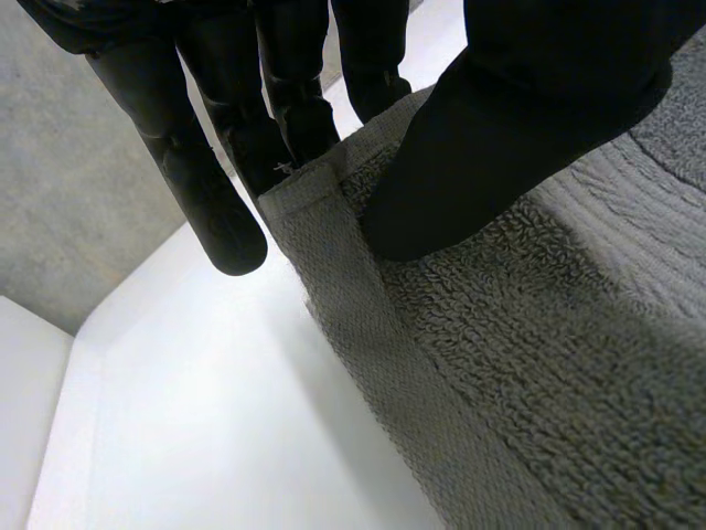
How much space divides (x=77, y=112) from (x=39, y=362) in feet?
0.889

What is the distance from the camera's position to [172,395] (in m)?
0.289

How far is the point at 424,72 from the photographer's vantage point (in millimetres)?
406

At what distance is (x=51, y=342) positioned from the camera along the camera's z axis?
1.607 ft

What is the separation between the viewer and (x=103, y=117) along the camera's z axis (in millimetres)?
479

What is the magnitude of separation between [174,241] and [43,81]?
8.21 inches

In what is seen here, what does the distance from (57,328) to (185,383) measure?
33.9cm

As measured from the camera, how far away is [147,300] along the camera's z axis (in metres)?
0.445

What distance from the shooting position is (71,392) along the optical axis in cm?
40.9

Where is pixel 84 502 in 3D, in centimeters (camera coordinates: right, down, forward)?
(-17.1, 14.9, 27.2)

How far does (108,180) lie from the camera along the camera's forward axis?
19.83 inches

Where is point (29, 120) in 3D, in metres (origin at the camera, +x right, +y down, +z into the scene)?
(-0.343, -0.156, 0.453)

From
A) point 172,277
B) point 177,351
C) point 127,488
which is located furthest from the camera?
point 172,277

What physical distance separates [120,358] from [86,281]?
20.1cm

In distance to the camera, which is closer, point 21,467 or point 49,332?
point 21,467

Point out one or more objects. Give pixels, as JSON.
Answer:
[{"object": "towel", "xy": [531, 374]}]

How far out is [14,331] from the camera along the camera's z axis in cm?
45.7

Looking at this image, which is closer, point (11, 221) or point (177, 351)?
point (177, 351)
